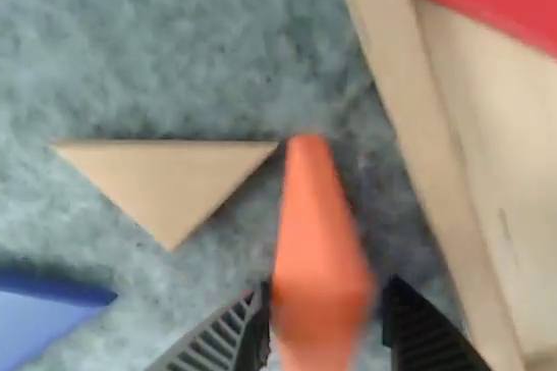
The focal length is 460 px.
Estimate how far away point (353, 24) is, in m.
0.096
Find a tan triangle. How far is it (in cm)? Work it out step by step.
Pixel: (167, 181)
Edges: (164, 141), (164, 248)
Span in pixels = 248 − 141 = 107 px
True span ≈ 2.4 cm
Distance = focal length × true span / span in pixels = 460 × 2.4 / 107 = 10.3 cm
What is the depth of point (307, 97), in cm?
10.1
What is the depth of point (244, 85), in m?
0.101
